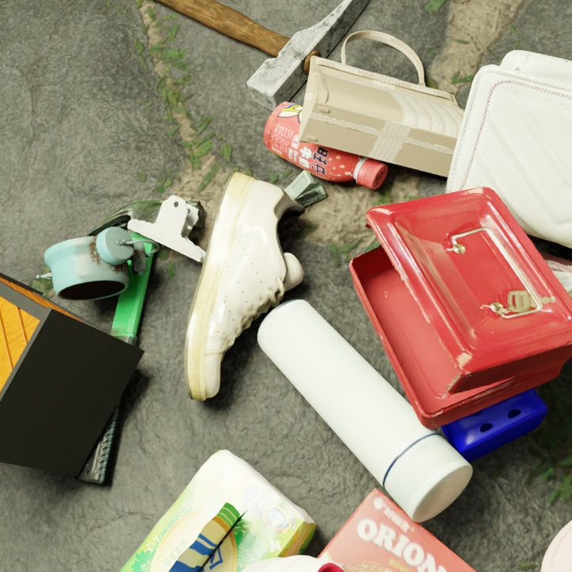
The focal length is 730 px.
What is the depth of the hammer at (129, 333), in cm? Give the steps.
Opposite edges: (187, 200), (86, 483)
True size across the view ~ 32.4 cm
Size in the image = sqrt((187 - 86)**2 + (483 - 200)**2) = 300 px
Distance from the camera = focal length * true size / size in the image = 730 * 32.4 / 300 = 78.8 cm
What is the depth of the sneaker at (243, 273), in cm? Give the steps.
Opposite edges: (264, 181), (206, 400)
True size across the view ~ 23.1 cm
Size in the image = sqrt((264 - 206)**2 + (400 - 181)**2) = 227 px
Distance from the camera = focal length * true size / size in the image = 730 * 23.1 / 227 = 74.3 cm
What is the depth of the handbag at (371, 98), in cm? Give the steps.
Opposite edges: (308, 77), (463, 116)
True size across the view ~ 17.2 cm
Size in the image = sqrt((463 - 308)**2 + (116 - 77)**2) = 160 px
Distance from the camera = focal length * true size / size in the image = 730 * 17.2 / 160 = 78.5 cm
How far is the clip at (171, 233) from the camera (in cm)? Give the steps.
Opposite edges: (129, 220), (205, 256)
True size across the view ~ 9.1 cm
Size in the image = sqrt((205 - 129)**2 + (256 - 220)**2) = 84 px
Distance from the camera = focal length * true size / size in the image = 730 * 9.1 / 84 = 79.1 cm
